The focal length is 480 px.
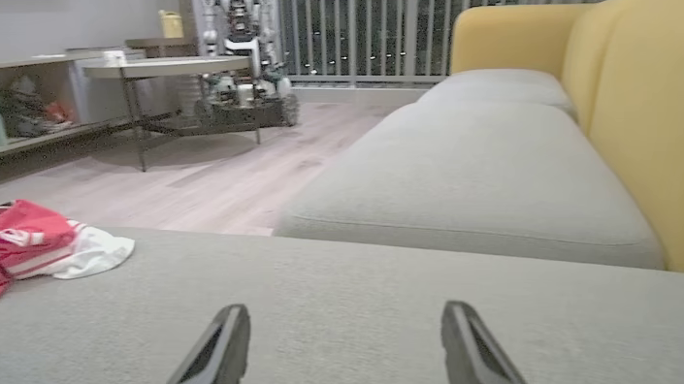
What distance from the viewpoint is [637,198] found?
0.82 meters

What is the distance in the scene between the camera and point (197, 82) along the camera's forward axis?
3.67m

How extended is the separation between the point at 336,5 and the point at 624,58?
3.39m

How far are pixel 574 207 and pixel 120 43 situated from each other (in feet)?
11.13

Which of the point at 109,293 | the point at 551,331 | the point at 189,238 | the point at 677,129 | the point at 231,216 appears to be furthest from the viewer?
the point at 231,216

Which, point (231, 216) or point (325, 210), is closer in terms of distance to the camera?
point (325, 210)

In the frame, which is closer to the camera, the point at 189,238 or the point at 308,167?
the point at 189,238

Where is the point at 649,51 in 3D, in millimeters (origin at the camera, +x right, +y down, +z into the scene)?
(605, -273, 993)

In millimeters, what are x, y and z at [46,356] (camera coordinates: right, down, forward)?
(-217, 119, 331)

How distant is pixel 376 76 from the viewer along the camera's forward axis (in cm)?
434.0

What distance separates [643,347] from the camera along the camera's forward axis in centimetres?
31.5

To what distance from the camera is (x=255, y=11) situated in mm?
3203

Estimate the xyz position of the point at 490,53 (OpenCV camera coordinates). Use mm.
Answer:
(841, -770, 2887)

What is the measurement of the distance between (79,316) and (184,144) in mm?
2675

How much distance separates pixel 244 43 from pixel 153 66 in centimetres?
99.9

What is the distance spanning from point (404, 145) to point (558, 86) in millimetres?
1430

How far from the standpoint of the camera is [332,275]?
43.5 centimetres

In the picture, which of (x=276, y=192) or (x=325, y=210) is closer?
(x=325, y=210)

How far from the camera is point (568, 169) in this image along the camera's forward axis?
2.841 ft

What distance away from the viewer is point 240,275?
0.44 metres

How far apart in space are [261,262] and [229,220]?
4.093 ft

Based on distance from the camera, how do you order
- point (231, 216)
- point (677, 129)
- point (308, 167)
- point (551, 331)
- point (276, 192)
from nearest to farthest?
point (551, 331) < point (677, 129) < point (231, 216) < point (276, 192) < point (308, 167)

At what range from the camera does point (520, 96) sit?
1802 mm
